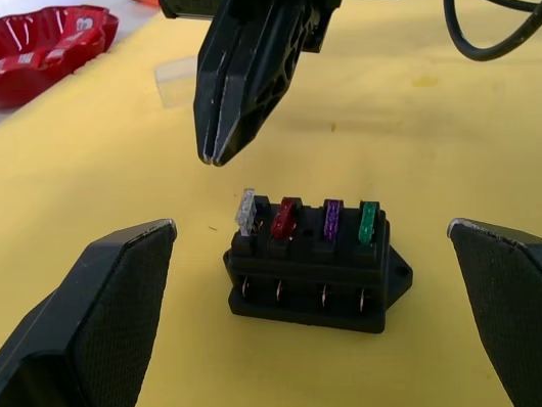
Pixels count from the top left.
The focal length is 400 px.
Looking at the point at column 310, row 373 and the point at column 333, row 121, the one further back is the point at column 333, row 121.
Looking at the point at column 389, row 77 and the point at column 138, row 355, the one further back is the point at column 389, row 77.
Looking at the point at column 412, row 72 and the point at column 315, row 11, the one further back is the point at column 412, row 72.
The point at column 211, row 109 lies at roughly 145mm from the camera.
